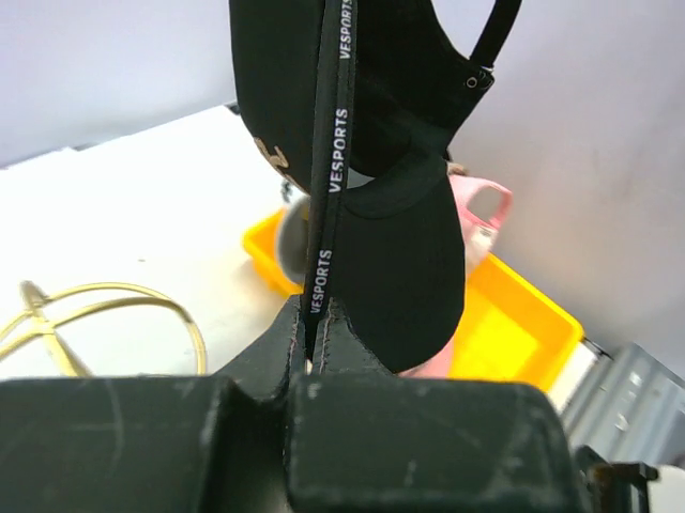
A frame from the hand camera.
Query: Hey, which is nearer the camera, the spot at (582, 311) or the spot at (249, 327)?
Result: the spot at (249, 327)
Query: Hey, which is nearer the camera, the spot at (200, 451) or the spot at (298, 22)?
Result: the spot at (200, 451)
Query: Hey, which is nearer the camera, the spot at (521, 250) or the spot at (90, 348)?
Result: the spot at (90, 348)
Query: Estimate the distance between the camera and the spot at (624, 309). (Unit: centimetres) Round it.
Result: 58 centimeters
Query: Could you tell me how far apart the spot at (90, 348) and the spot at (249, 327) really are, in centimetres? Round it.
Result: 17 centimeters
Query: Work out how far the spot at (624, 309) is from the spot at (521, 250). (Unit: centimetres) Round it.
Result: 16 centimeters
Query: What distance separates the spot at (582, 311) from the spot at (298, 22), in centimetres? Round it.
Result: 63 centimeters
